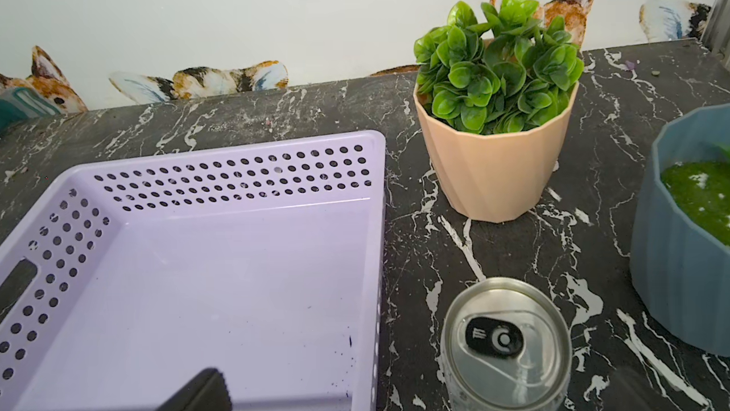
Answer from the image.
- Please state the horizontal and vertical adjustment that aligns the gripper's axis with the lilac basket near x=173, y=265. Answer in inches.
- left by 10.2 inches, down by 6.9 inches
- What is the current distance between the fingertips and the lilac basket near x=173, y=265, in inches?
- 15.8 inches
